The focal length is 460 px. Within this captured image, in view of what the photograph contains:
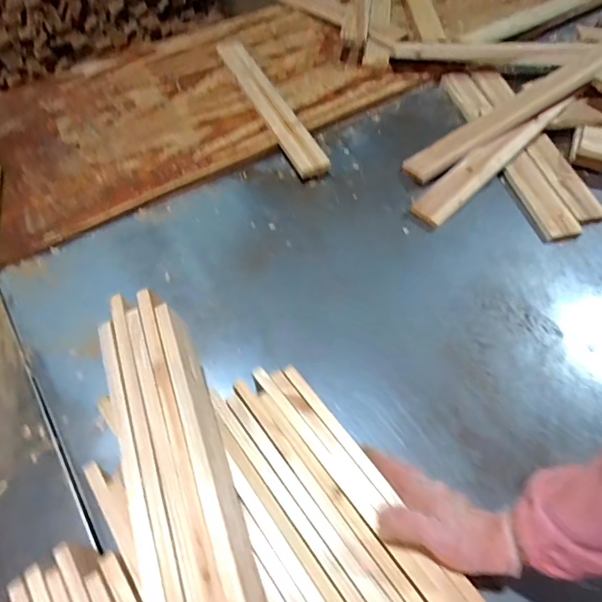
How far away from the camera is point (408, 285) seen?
2.332 ft

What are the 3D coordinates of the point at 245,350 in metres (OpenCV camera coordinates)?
(-0.079, 0.071, 0.649)

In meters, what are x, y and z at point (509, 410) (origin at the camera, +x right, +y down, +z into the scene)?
(0.273, 0.143, 0.598)

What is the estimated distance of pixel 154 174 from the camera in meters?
0.831

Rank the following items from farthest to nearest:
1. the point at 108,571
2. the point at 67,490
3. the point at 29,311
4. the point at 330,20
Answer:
the point at 330,20, the point at 29,311, the point at 67,490, the point at 108,571

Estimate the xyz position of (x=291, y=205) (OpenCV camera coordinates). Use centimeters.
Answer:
(-1.6, -16.7, 79.8)

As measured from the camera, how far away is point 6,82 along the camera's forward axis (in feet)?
5.447

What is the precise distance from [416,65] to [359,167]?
32.2 cm

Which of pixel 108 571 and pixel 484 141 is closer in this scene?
pixel 108 571

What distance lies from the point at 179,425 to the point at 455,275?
479 millimetres

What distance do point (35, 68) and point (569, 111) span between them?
1774 millimetres

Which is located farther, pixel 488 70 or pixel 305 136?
pixel 488 70

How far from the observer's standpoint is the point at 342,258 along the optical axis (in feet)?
2.432

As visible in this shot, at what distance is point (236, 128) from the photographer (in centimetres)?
89.3

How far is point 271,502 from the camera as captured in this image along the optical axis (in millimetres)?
481

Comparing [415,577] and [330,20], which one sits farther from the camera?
[330,20]

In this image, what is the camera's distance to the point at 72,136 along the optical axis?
888 millimetres

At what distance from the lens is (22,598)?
43.0 centimetres

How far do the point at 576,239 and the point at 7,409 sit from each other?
879mm

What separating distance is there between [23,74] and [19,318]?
146.8 centimetres

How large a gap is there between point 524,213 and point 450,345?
0.306 metres

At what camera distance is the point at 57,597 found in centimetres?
43.0

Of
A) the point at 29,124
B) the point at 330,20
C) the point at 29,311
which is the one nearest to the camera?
the point at 29,311
